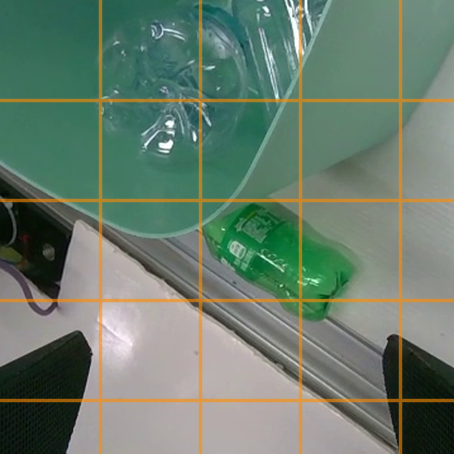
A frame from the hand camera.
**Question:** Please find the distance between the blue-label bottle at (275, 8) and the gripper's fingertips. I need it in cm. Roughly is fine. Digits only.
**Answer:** 21

